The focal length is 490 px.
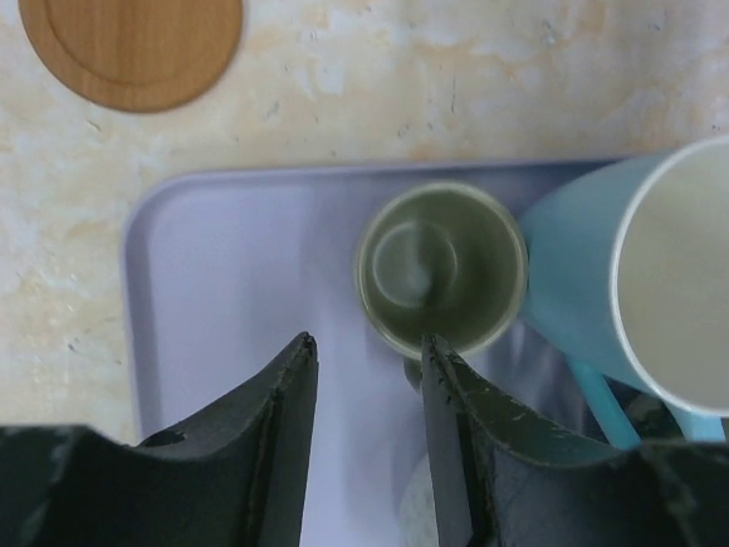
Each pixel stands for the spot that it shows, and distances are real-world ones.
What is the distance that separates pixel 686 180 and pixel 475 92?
0.351ft

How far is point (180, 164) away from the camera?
0.220 m

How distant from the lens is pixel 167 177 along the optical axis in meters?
0.219

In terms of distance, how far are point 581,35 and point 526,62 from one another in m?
0.032

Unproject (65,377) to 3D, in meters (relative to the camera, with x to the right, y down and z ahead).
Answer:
(-0.133, 0.047, 0.217)

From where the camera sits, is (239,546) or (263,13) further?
(263,13)

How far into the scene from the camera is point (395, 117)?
0.232m

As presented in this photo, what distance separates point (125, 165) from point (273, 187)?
66 millimetres

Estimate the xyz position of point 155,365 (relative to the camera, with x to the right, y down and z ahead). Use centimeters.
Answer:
(-9.4, 4.1, 21.9)

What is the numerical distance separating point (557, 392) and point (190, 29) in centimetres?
24.2

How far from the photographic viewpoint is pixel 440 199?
0.187 meters

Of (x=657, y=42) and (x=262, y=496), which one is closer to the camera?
(x=262, y=496)

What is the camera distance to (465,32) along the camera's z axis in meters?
0.234

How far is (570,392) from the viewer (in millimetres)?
247

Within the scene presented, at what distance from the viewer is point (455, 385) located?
3.98 inches

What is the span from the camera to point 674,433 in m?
0.196

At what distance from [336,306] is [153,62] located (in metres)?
0.133

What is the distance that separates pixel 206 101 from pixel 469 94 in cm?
12.2

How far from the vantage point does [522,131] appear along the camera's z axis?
0.240 meters

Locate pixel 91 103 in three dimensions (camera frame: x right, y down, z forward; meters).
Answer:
(-0.119, -0.074, 0.213)

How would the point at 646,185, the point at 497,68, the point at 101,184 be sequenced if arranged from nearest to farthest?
the point at 646,185
the point at 101,184
the point at 497,68

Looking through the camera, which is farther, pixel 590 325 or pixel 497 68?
pixel 497 68

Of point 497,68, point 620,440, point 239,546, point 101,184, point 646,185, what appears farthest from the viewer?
point 497,68
